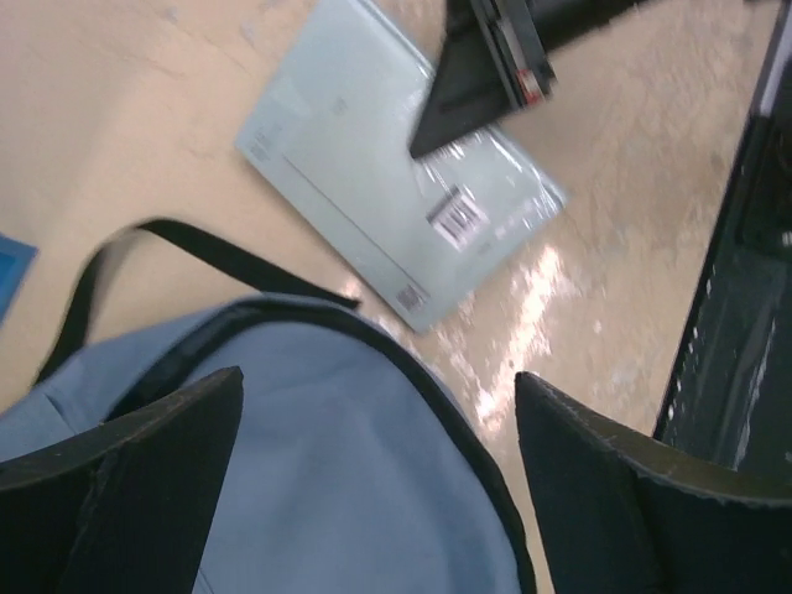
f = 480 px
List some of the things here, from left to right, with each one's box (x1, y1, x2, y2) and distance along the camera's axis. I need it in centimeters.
1. blue object: [0, 236, 37, 323]; 37.6 cm
2. blue fabric bag: [0, 219, 536, 594]; 29.7 cm

